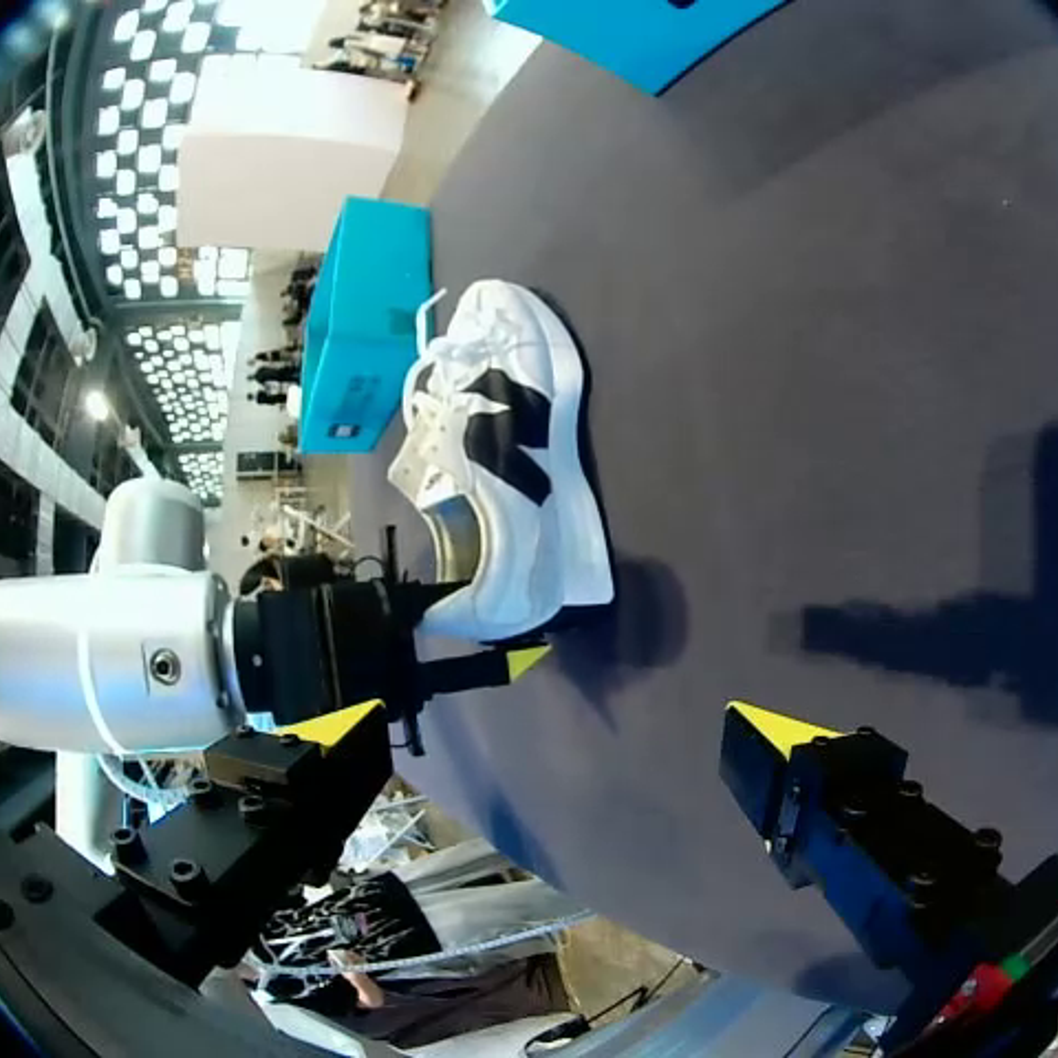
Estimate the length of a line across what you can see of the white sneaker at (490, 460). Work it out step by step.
Real size ≈ 13.4 cm
Edges: (390, 474), (578, 448)
Size in the image = √((578 - 390)² + (474 - 448)²) = 190 px
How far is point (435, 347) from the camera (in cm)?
29.9
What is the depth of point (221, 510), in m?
6.041
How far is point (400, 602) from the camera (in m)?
0.245
